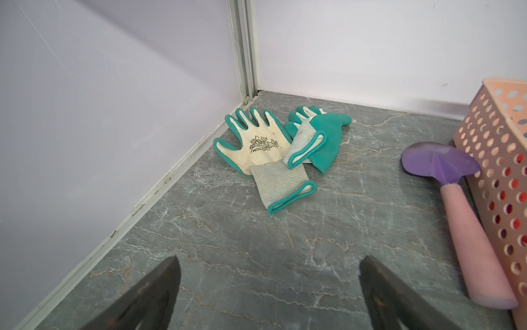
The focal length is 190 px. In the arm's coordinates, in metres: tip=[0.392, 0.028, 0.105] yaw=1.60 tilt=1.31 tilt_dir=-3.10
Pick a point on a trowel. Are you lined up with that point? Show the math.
Trowel: pixel (444, 170)
Spot straight below the gripper: (271, 314)
Gap right in the picture ≈ 0.206 m
Gap up in the picture ≈ 0.117 m
Picture right, in the arm's axes = (cos(yaw), sin(yaw)) = (cos(1.60), sin(1.60)) = (-0.029, 1.000)
Picture up, in the arm's axes = (-sin(yaw), cos(yaw)) = (-1.000, -0.029)
Move = gap right * picture right + gap up * picture up = 0.206 * (-0.029, 1.000) + 0.117 * (-1.000, -0.029) = (-0.123, 0.203) m
Target = tip + move = (0.392, 0.028) + (-0.123, 0.203) = (0.269, 0.231) m
Distance to move = sqrt((-0.123)^2 + 0.203^2) = 0.237 m
Lined up (within 0.02 m)? 0.237 >= 0.02, so no
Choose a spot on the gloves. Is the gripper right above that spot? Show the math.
Gloves: pixel (265, 145)
Spot straight below the gripper: (271, 314)
Gap right in the picture ≈ -0.003 m
Gap up in the picture ≈ 0.193 m
Picture right, in the arm's axes = (cos(yaw), sin(yaw)) = (cos(1.60), sin(1.60)) = (-0.029, 1.000)
Picture up, in the arm's axes = (-sin(yaw), cos(yaw)) = (-1.000, -0.029)
Move = gap right * picture right + gap up * picture up = -0.003 * (-0.029, 1.000) + 0.193 * (-1.000, -0.029) = (-0.193, -0.009) m
Target = tip + move = (0.392, 0.028) + (-0.193, -0.009) = (0.199, 0.019) m
Distance to move = sqrt((-0.193)^2 + (-0.009)^2) = 0.193 m
Lined up (within 0.02 m)? 0.193 >= 0.02, so no
